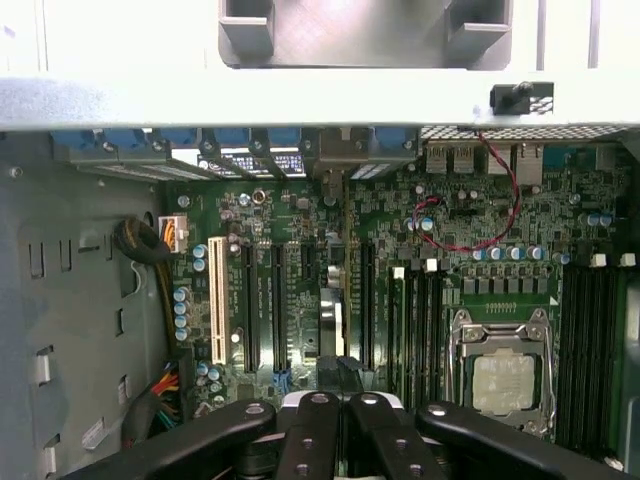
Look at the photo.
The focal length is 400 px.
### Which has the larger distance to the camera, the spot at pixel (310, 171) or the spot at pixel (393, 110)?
the spot at pixel (310, 171)

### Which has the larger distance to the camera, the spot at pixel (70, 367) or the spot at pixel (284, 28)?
the spot at pixel (284, 28)

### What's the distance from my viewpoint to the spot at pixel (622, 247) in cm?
approx. 27.3 cm

